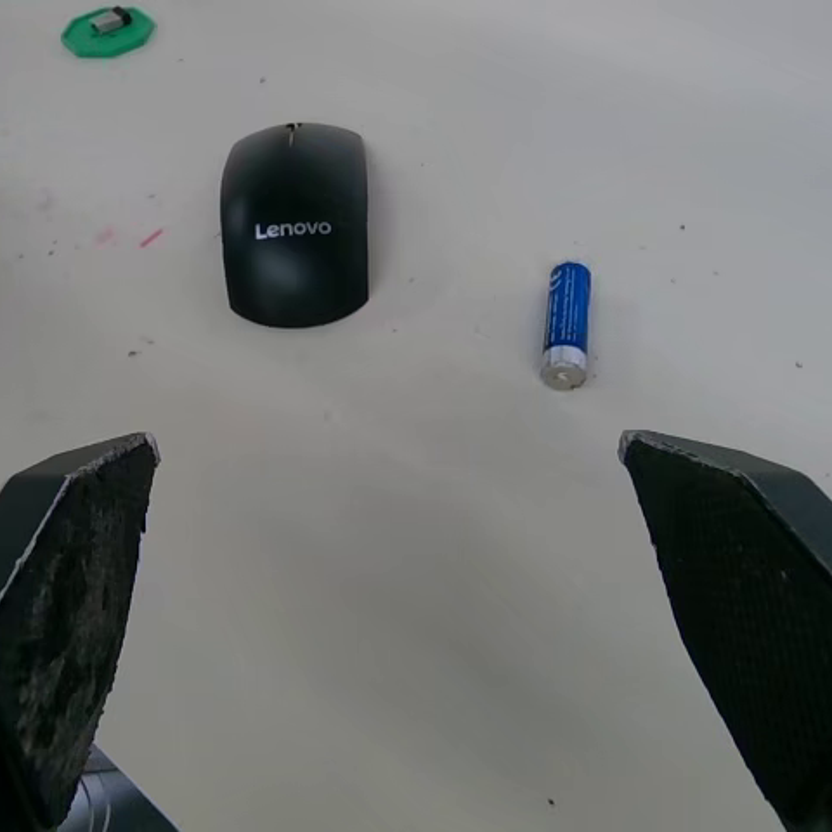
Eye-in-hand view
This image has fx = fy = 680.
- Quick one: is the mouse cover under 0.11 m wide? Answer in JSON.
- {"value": true}
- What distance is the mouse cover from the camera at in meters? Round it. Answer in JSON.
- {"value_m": 0.23}
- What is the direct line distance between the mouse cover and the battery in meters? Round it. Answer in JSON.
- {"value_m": 0.09}
